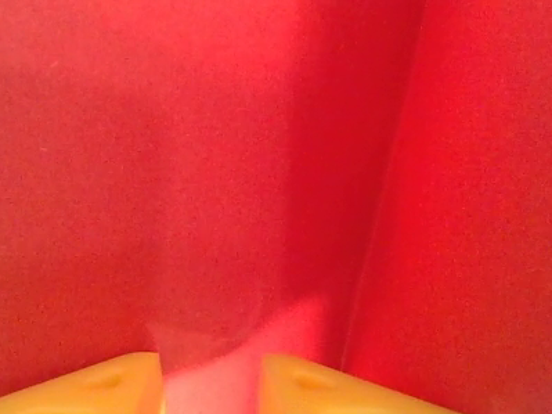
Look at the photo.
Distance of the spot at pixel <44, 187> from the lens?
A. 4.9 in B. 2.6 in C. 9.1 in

B. 2.6 in

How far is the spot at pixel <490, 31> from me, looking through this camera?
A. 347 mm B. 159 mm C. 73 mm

C. 73 mm

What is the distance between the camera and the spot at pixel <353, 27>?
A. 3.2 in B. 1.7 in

A. 3.2 in

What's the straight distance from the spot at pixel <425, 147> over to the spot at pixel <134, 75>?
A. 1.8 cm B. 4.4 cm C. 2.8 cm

B. 4.4 cm

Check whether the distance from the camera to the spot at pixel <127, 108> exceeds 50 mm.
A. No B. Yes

B. Yes

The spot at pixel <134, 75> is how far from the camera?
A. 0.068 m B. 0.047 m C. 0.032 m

A. 0.068 m

